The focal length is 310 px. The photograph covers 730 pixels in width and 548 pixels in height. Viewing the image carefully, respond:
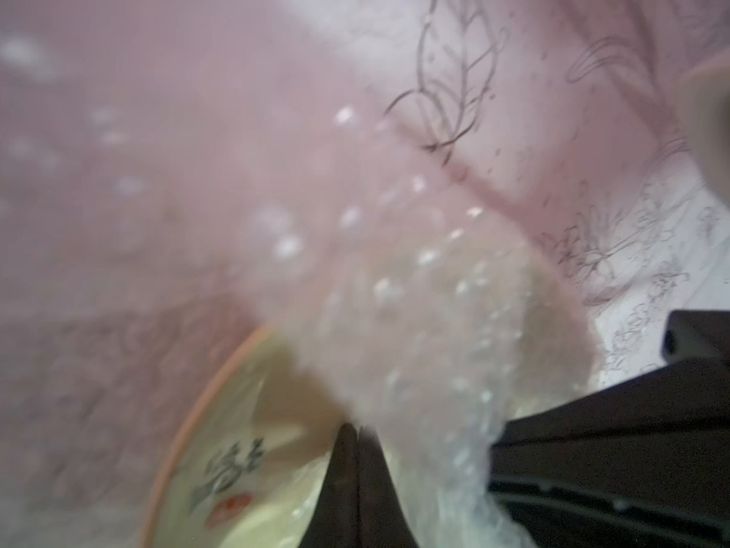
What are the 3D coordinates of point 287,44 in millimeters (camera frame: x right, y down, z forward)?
(-17, -49, 68)

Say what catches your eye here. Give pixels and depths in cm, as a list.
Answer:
- plate (228, 441): 7.8 cm

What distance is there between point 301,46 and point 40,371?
86 mm

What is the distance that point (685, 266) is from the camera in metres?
0.194

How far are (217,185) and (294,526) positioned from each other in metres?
0.096

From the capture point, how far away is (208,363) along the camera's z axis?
77 mm

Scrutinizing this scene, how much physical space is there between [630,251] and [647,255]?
20 millimetres

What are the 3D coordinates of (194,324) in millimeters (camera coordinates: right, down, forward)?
(-41, 11, 73)

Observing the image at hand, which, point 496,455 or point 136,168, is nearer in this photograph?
point 136,168

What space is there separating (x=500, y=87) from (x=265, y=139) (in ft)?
0.250

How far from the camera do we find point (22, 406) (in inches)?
2.46

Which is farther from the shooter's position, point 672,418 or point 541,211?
point 541,211

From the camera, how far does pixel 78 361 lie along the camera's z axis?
0.065 m

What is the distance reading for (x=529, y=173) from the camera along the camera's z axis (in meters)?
0.112

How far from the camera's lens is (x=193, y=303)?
7.2 centimetres

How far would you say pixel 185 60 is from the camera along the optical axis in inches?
2.39

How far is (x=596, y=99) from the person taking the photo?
120mm

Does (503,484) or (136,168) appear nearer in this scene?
(136,168)
